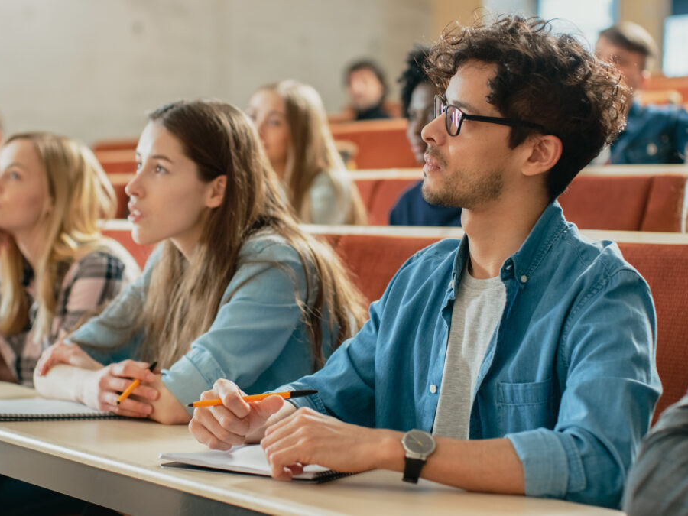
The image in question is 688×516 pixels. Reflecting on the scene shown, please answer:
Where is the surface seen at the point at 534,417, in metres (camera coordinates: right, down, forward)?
(0.24, 0.20, 1.18)

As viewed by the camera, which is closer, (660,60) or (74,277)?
(74,277)

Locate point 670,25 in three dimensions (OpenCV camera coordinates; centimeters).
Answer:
(280, -199, 802)

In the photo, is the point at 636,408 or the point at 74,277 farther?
the point at 74,277

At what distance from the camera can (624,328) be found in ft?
3.60

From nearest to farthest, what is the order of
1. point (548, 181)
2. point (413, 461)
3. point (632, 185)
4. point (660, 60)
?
point (413, 461), point (548, 181), point (632, 185), point (660, 60)

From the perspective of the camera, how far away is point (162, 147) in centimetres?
180

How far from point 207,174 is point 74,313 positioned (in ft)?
1.77

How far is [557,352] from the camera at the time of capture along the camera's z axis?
3.82 feet

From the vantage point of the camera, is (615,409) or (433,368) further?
(433,368)

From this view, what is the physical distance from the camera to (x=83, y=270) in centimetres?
216

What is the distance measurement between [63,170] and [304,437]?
1.48 meters

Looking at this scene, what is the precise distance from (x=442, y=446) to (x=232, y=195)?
91cm

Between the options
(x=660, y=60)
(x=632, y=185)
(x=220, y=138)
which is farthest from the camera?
(x=660, y=60)

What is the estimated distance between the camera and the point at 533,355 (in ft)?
3.88

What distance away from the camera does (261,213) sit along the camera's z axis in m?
1.87

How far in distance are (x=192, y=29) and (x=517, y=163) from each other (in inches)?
241

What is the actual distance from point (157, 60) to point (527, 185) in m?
5.94

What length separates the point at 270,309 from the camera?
167cm

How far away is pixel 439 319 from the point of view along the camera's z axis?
52.6 inches

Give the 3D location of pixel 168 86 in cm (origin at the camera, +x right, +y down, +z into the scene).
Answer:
(-132, -129, 695)

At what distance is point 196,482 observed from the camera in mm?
1058

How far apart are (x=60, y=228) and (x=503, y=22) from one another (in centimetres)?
135
